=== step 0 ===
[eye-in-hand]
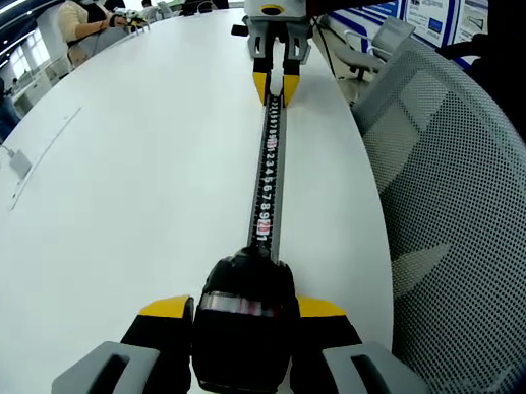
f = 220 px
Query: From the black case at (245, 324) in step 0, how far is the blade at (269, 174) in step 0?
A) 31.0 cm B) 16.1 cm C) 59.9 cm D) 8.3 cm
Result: B
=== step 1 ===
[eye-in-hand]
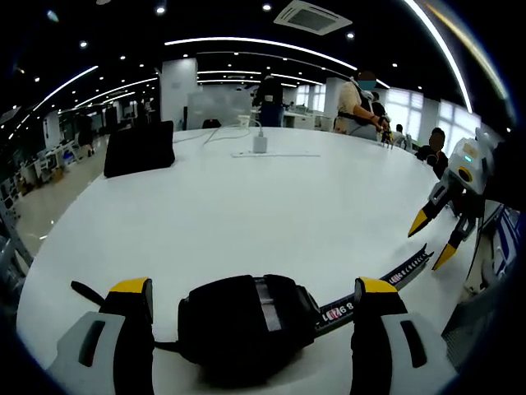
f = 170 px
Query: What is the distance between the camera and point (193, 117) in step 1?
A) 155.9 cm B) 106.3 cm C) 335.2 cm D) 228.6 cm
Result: B
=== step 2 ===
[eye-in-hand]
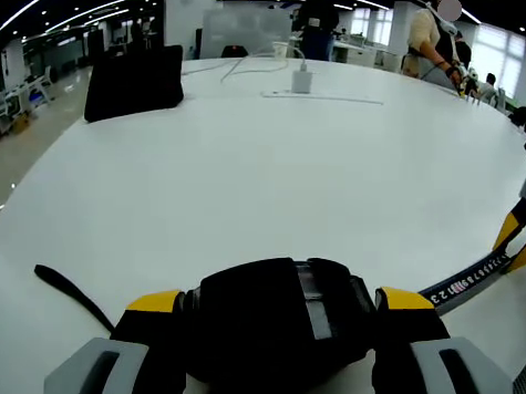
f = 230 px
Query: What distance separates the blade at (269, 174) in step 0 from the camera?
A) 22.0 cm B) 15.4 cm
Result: A
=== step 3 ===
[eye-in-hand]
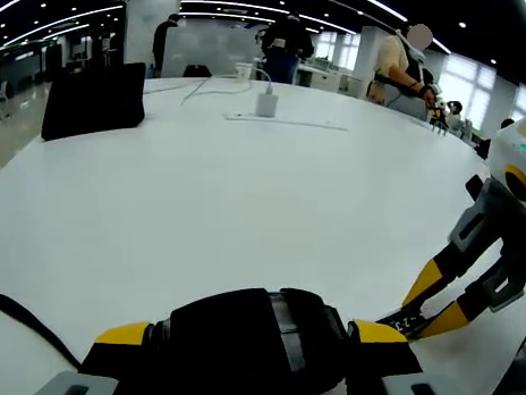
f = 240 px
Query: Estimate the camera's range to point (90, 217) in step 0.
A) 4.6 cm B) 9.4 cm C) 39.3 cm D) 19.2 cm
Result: D
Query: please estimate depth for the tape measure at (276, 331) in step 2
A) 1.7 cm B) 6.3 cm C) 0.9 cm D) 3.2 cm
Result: B
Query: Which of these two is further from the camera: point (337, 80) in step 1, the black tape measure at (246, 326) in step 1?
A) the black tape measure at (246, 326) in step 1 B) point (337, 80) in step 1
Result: B
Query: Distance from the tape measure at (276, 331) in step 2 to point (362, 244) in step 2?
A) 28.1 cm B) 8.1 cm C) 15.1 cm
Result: C
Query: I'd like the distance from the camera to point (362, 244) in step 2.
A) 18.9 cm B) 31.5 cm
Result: A
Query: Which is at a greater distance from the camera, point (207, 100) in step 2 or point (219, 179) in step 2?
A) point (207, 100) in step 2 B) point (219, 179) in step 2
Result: A
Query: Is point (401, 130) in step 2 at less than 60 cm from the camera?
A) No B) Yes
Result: B
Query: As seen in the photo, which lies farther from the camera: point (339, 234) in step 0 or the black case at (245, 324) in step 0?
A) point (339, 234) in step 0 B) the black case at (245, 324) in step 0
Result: A
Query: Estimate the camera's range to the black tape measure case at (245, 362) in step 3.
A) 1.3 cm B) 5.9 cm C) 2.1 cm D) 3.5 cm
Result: B
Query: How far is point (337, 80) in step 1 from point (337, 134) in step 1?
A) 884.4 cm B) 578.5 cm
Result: B
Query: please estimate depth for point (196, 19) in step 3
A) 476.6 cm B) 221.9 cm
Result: A
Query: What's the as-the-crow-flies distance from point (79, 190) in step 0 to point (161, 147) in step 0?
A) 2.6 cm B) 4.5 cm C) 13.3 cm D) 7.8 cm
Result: C
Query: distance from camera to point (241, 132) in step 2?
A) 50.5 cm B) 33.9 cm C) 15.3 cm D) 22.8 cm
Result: B
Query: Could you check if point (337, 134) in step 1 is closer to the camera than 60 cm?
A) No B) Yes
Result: A
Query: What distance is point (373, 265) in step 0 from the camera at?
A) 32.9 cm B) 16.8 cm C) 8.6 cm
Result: B
